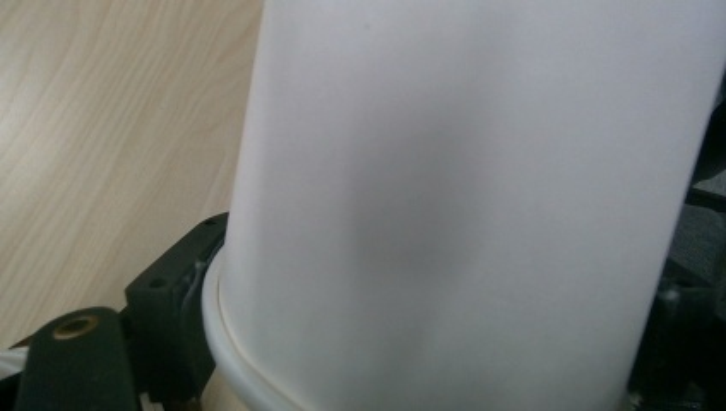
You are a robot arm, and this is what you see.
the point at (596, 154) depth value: 0.05m
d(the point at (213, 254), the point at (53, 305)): 0.18m
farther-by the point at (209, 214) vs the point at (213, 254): 0.14m
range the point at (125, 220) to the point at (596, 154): 0.23m
